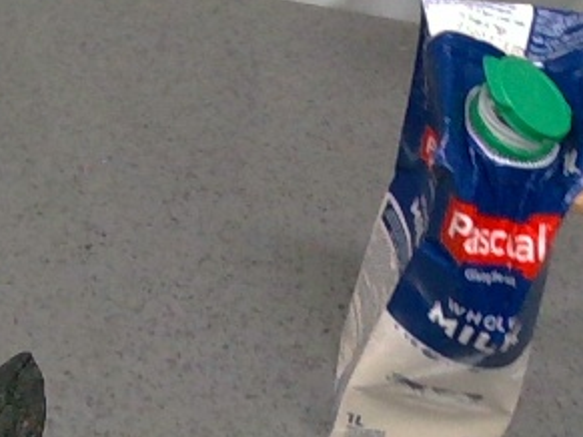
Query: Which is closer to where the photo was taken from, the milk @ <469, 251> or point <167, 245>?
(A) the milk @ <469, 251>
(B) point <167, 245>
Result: (A) the milk @ <469, 251>
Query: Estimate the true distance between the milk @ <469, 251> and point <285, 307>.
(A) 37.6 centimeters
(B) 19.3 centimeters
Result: (B) 19.3 centimeters
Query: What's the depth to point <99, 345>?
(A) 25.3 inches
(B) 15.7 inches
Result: (B) 15.7 inches
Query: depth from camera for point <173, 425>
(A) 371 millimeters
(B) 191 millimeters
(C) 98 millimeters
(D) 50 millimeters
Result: (A) 371 millimeters
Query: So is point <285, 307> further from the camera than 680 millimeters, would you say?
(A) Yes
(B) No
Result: (B) No
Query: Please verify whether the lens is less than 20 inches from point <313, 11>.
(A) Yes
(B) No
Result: (B) No
